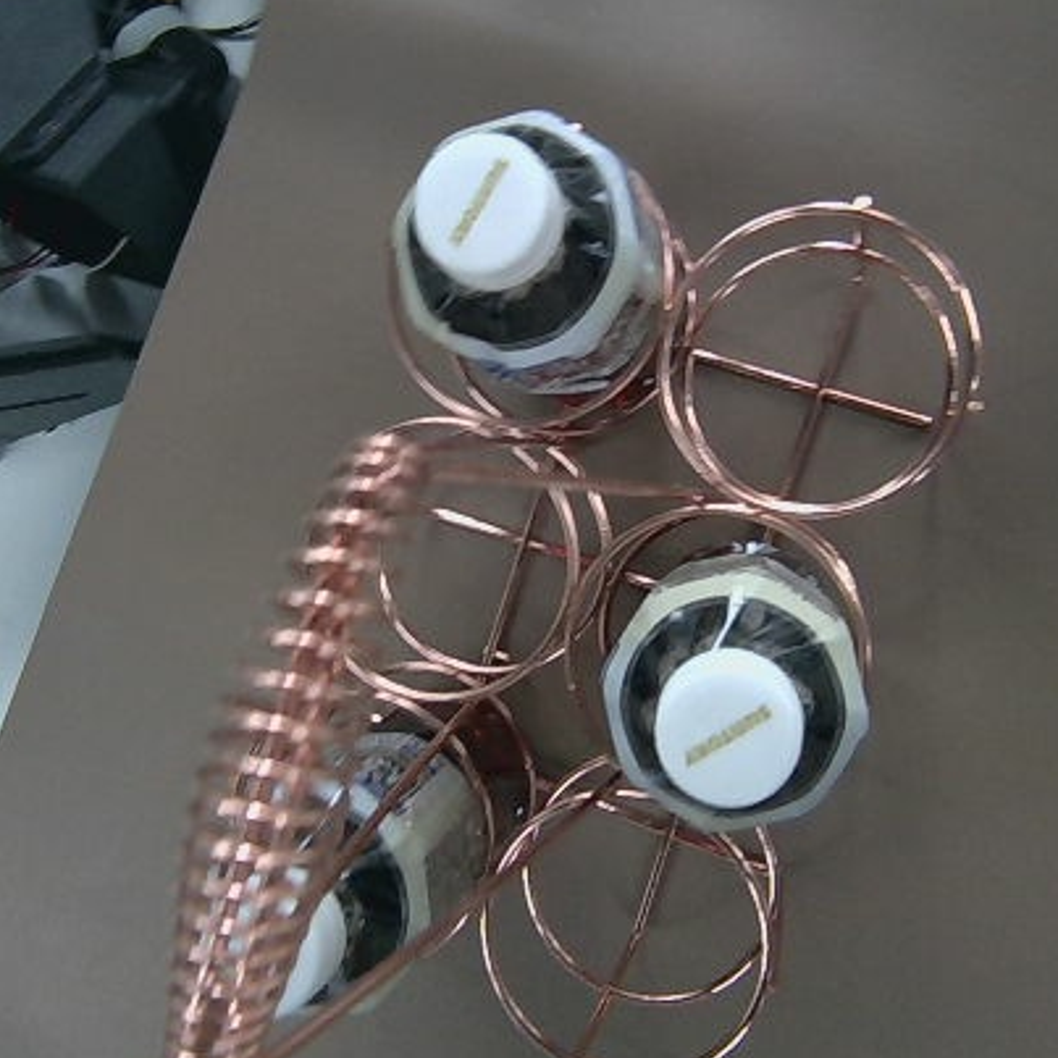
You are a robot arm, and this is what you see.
Quick one: is the white cap at (486, 198) under 1 in wide? (Y/N) N
